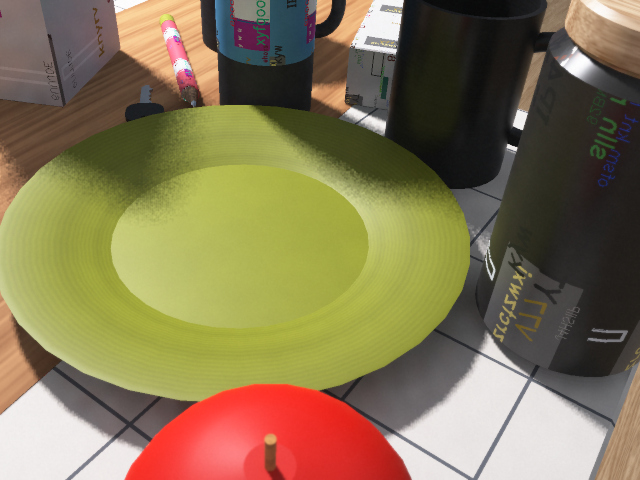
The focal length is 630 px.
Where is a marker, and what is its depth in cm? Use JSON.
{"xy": [179, 60], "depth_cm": 43.5}
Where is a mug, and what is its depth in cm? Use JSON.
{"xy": [462, 83], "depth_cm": 31.5}
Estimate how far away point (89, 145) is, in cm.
33.7
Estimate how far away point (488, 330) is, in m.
0.273
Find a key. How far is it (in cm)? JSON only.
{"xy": [143, 106], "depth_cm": 40.0}
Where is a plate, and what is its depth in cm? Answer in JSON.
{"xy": [232, 252], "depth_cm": 29.6}
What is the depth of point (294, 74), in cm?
38.1
